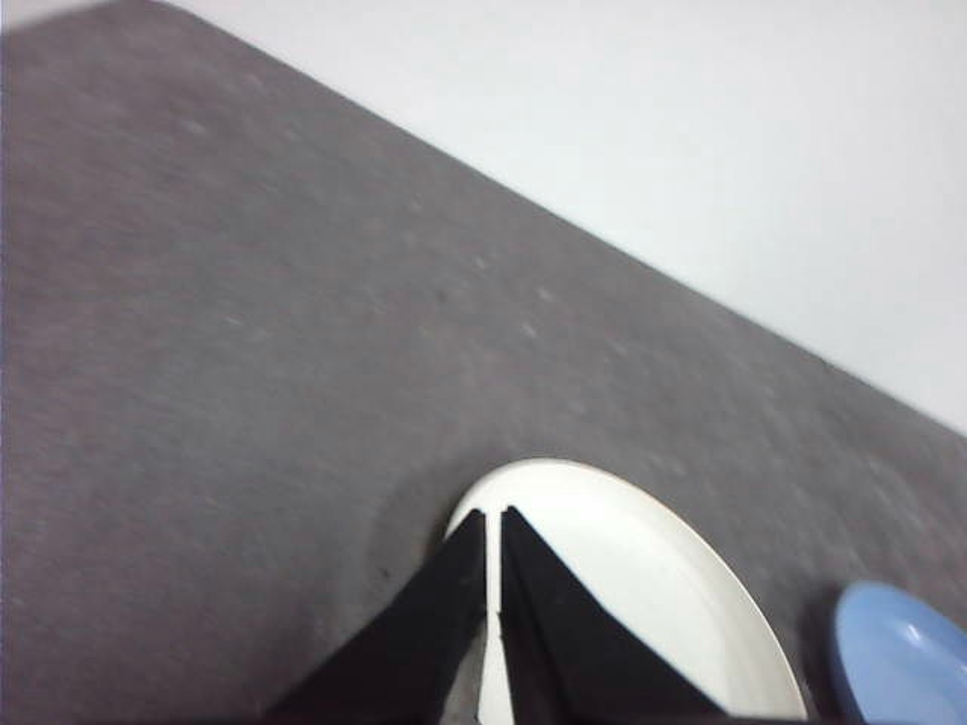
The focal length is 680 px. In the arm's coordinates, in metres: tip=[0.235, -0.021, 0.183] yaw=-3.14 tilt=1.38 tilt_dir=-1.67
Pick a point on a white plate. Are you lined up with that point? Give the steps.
White plate: pixel (665, 606)
Where the gripper would land, going straight down: below the picture
Error right in the picture ≈ 0.187 m
Error up in the picture ≈ 0.157 m
Picture right, in the arm's axes = (cos(yaw), sin(yaw)) = (cos(-3.14), sin(-3.14)) = (-1.000, -0.002)
Picture up, in the arm's axes = (-sin(yaw), cos(yaw)) = (0.002, -1.000)
Move = error right * picture right + error up * picture up = 0.187 * (-1.000, -0.002) + 0.157 * (0.002, -1.000) = (-0.187, -0.157) m
Goal = tip + move = (0.235, -0.021) + (-0.187, -0.157) = (0.048, -0.178) m
Length of the move = sqrt((-0.187)^2 + (-0.157)^2) = 0.244 m
Lined up (within 0.02 m)? 0.244 >= 0.02, so no
